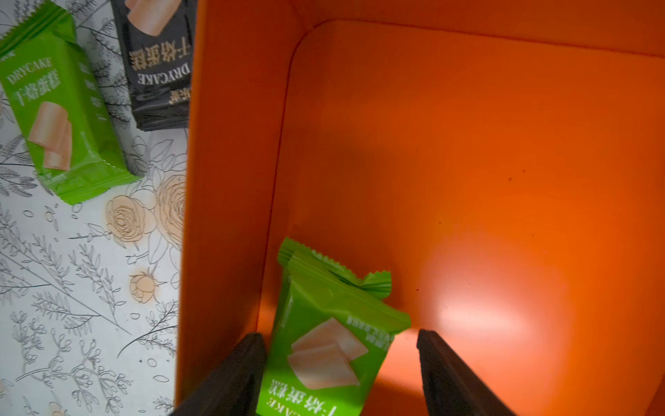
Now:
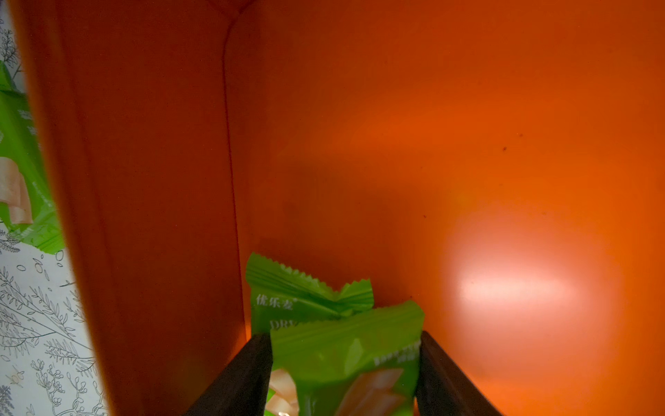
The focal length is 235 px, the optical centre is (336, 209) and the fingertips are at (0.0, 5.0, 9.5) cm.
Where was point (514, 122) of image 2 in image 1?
[518, 161]
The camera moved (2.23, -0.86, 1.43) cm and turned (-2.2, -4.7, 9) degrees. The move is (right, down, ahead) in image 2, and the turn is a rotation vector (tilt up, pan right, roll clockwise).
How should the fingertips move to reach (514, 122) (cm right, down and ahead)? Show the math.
Same point in image 1: (518, 161)
Lens distortion: small
With the camera's turn undone = (518, 161) rotated by (2.2, 4.7, -9) degrees = (542, 116)
Shift in x = 542 − 514 = 28 px
Pixels from centre = 542 − 336 = 206 px
Depth = (focal length × move right − pixels from centre × move ahead) / shift = (235 × 2.23 − 206 × 1.43) / 28 = (524.05 − 294.58) / 28 = 229.47 / 28 = 8.2 cm
Right of the camera ≈ 6.2 cm
Down from the camera ≈ -2.8 cm
From the fingertips = (right, down, depth) − fingertips = (6.2, -2.8, 8.2) − (0.0, 5.0, 9.5) = (6.2, -7.8, -1.3) cm
Between the fingers? no
